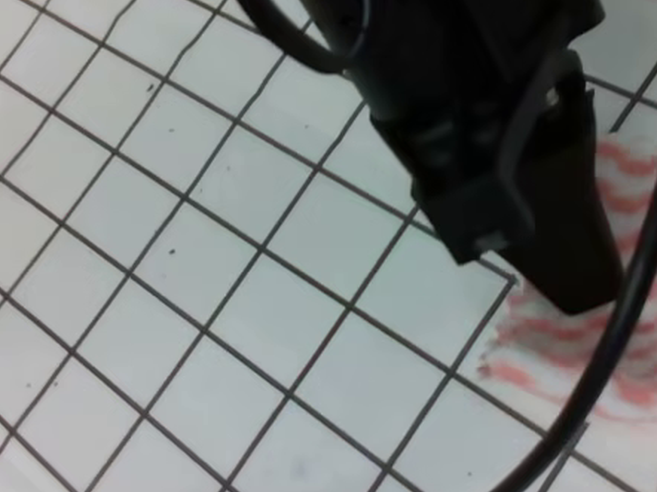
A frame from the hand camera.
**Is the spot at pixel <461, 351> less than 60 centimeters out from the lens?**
Yep.

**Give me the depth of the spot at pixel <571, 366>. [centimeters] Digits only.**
28.7

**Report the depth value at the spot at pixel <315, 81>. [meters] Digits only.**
0.376

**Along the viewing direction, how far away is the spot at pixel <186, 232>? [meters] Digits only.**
0.373

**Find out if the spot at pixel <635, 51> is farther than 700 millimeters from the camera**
Nope.

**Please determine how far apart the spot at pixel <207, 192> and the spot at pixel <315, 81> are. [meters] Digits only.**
0.064

